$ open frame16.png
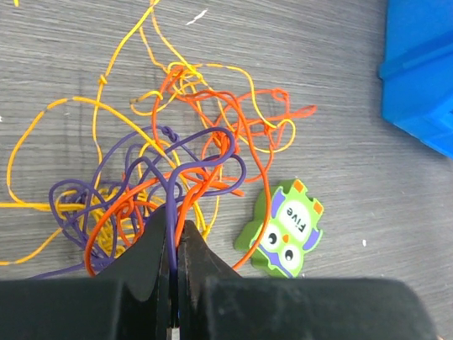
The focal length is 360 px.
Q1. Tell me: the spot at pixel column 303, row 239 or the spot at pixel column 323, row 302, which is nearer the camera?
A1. the spot at pixel column 323, row 302

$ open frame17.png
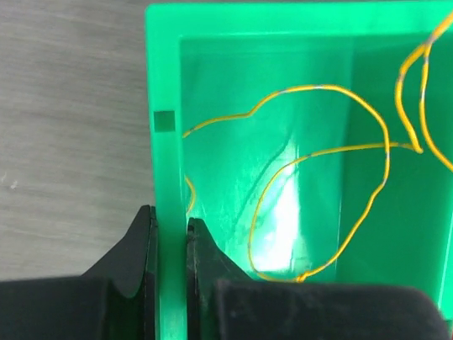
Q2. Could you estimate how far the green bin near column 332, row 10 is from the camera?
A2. 11.6 cm

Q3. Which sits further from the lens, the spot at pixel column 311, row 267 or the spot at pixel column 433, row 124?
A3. the spot at pixel column 311, row 267

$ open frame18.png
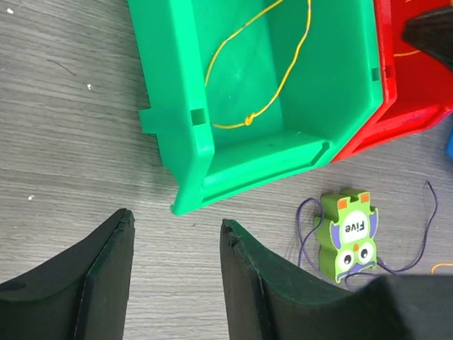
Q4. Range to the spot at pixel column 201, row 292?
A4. 25.9 cm

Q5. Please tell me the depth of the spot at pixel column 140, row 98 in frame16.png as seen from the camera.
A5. 23.6 cm

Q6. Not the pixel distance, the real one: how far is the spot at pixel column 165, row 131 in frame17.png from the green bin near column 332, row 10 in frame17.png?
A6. 6.3 cm

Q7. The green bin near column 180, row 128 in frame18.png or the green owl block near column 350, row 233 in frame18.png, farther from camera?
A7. the green owl block

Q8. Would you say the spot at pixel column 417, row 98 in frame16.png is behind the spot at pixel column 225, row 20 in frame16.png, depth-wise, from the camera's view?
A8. yes

